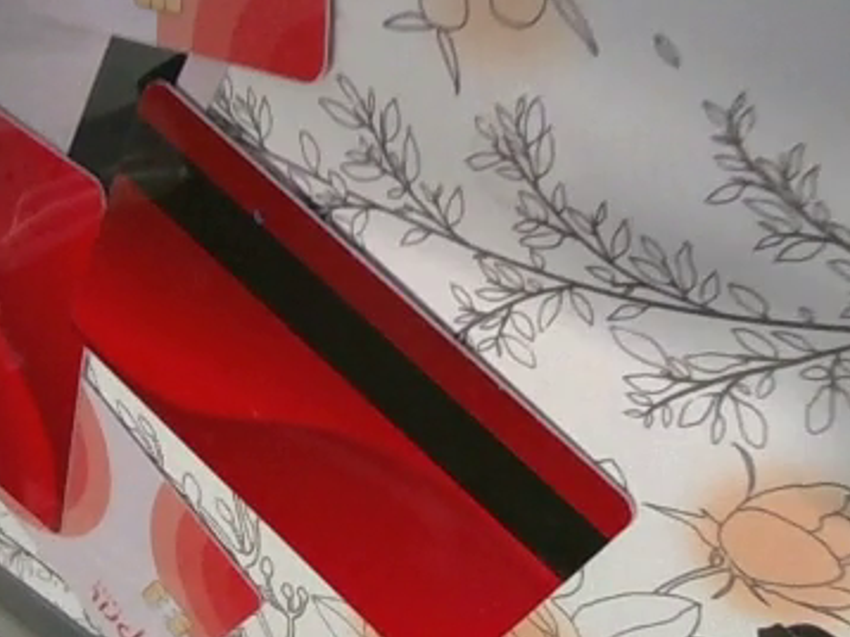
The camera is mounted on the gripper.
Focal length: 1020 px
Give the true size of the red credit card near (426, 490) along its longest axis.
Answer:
8.5 centimeters
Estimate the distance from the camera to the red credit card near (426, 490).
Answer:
14.1 centimeters
